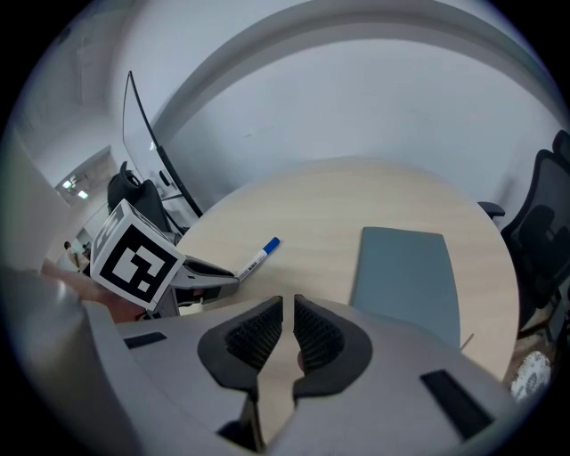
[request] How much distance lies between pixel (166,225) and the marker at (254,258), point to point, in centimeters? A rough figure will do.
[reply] 52 centimeters.
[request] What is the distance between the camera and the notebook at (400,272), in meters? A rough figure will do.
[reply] 0.16 meters.
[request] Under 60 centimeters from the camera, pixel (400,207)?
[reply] Yes.
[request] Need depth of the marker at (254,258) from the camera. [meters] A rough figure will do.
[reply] 0.25 meters.
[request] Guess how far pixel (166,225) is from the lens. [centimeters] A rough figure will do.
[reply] 47 centimeters.
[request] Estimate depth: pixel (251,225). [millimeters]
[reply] 372 millimeters.
